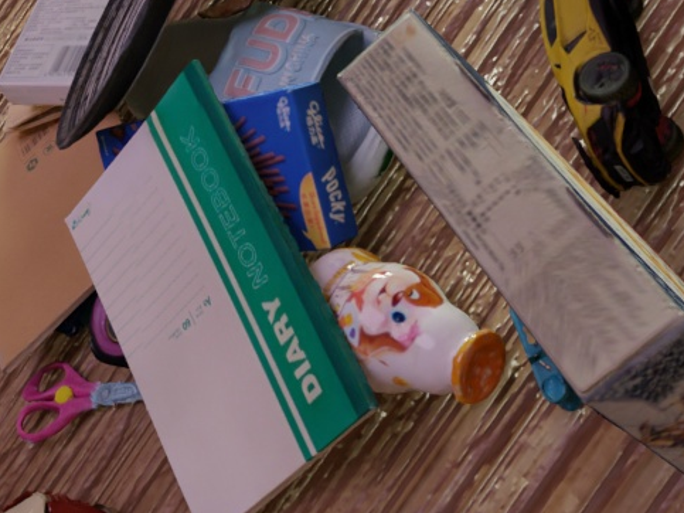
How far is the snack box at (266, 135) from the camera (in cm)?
71.1
